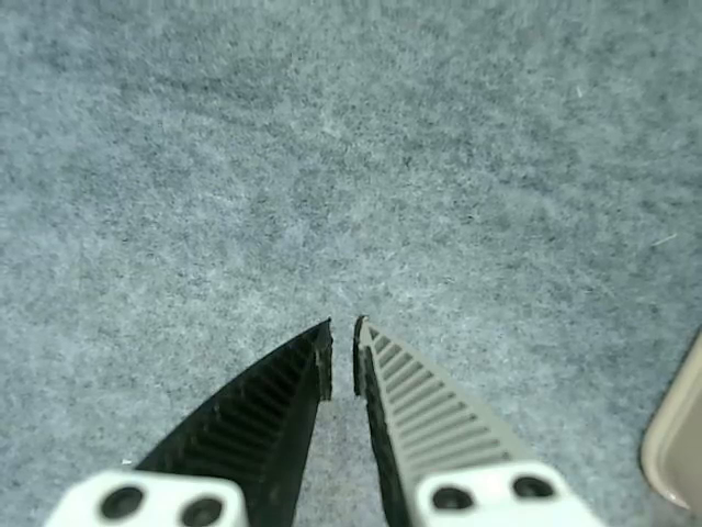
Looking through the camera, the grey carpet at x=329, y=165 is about 5.5 inches away.
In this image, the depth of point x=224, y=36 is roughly 5.3 inches.
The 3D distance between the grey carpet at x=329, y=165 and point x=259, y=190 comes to 0.8 inches.
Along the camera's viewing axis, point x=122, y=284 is 5.9 inches out.
